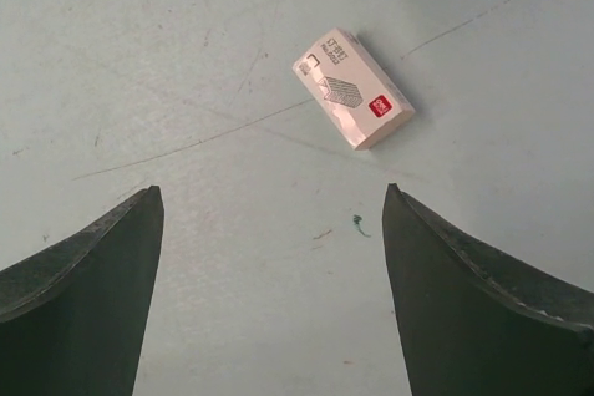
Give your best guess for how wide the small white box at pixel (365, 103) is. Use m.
~0.032 m.
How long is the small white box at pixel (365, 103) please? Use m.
~0.056 m.
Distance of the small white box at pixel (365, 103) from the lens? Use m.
~0.250 m.
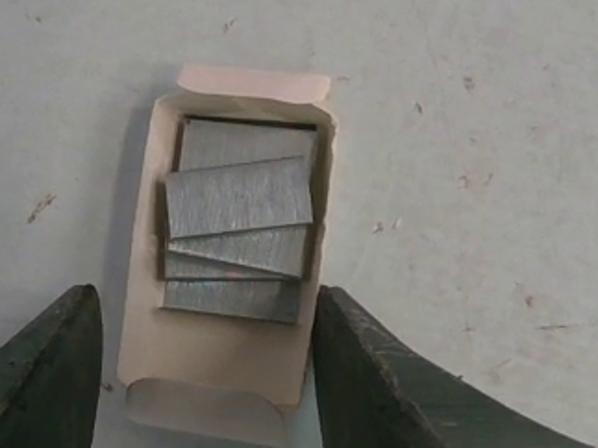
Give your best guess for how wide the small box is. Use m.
~0.036 m.
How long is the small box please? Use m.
~0.069 m.
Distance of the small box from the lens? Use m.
~0.149 m.
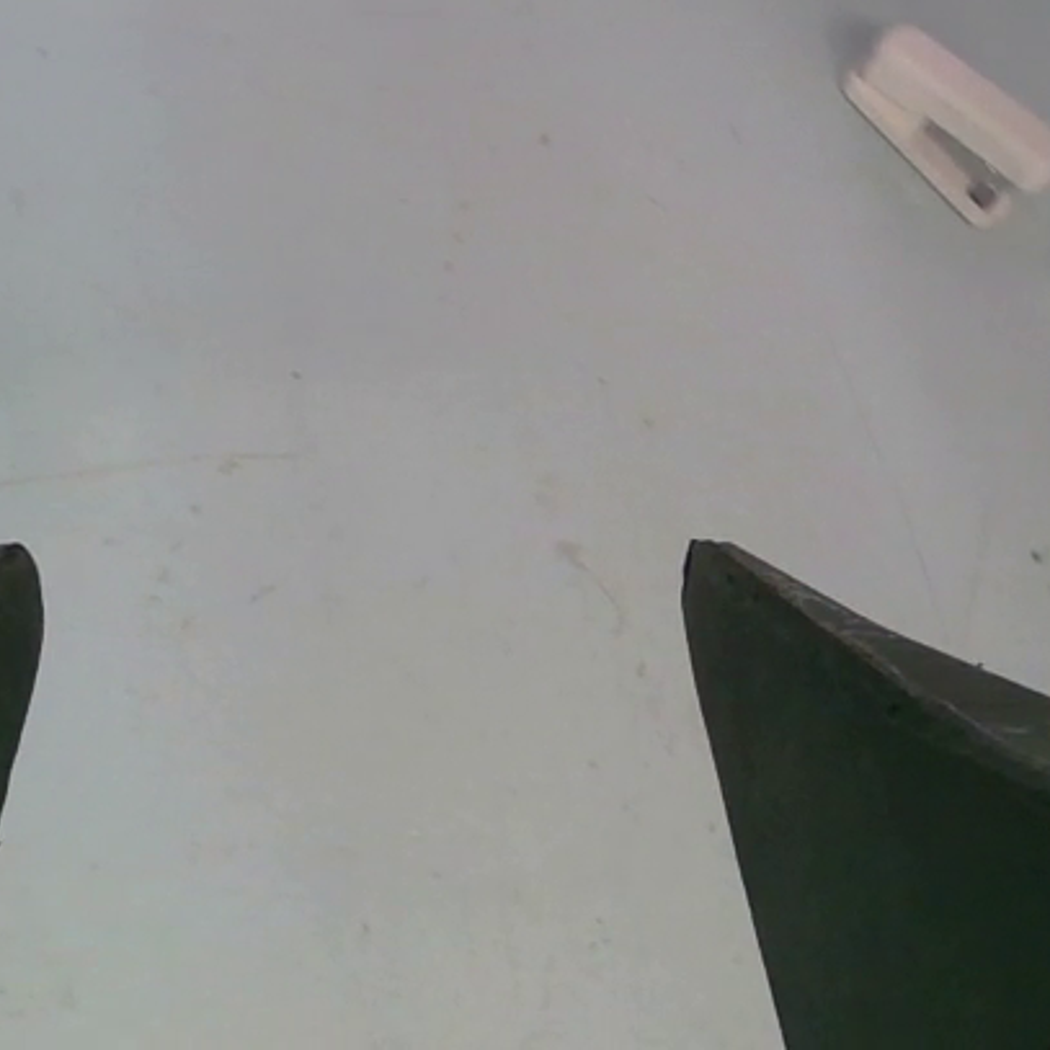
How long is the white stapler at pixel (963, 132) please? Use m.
~0.102 m.
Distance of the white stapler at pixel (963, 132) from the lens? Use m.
~0.532 m.
